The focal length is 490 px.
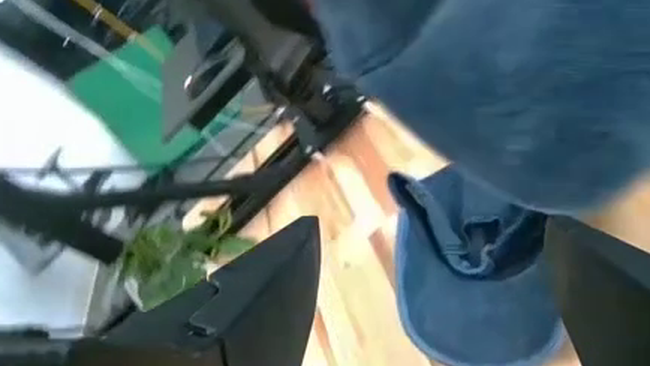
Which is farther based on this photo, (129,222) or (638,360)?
(129,222)

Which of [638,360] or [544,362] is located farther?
[544,362]

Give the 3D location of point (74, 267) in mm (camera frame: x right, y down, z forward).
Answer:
(-1599, 538, 3428)

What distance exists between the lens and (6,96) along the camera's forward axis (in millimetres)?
3318

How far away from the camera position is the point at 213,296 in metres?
0.072

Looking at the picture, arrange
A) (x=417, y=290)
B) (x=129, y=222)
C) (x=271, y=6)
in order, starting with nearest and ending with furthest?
1. (x=417, y=290)
2. (x=129, y=222)
3. (x=271, y=6)

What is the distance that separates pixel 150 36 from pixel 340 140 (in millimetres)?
3138

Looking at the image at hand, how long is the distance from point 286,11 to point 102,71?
272.4 centimetres

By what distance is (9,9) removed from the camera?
3398 millimetres

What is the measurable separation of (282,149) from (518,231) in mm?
480

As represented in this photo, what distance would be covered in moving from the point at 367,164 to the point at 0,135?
3.179 metres

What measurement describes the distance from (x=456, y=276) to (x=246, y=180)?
0.434 meters

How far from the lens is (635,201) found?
0.355 meters

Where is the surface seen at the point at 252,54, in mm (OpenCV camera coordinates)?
(-94, -170, 652)

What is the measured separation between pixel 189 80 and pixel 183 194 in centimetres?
53.6

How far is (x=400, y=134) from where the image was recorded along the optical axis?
0.632 metres

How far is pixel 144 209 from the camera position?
2.468ft

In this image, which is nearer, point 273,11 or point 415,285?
point 415,285

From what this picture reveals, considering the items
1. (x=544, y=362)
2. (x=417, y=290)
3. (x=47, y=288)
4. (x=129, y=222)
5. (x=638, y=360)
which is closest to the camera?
(x=638, y=360)

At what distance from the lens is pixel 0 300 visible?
2996 mm

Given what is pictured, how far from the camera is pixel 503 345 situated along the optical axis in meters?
0.366

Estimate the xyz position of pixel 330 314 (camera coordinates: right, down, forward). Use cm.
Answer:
(0.8, 14.3, 54.7)

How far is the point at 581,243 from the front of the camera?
0.273 ft
